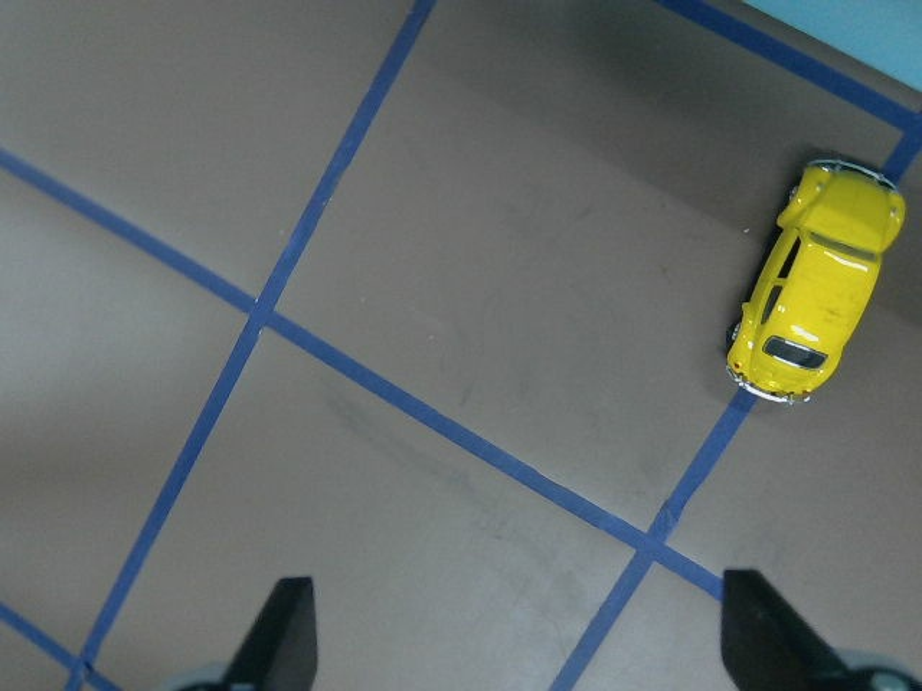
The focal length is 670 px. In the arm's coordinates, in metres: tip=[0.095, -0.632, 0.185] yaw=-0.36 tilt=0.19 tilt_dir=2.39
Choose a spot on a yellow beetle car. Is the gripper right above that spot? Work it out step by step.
Yellow beetle car: at (840, 219)
Where the gripper would land: (553, 448)
Offset right in the picture ≈ 0.130 m
Offset up in the picture ≈ 0.110 m
Picture right, in the arm's axes = (cos(yaw), sin(yaw)) = (cos(-0.36), sin(-0.36)) = (0.936, -0.352)
Picture up, in the arm's axes = (-sin(yaw), cos(yaw)) = (0.352, 0.936)
Move = offset right * picture right + offset up * picture up = 0.130 * (0.936, -0.352) + 0.110 * (0.352, 0.936) = (0.160, 0.057) m
Goal = tip + move = (0.095, -0.632) + (0.160, 0.057) = (0.255, -0.575) m
Length of the move = sqrt(0.160^2 + 0.057^2) = 0.170 m
Lined up (within 0.02 m)? 0.170 >= 0.02, so no
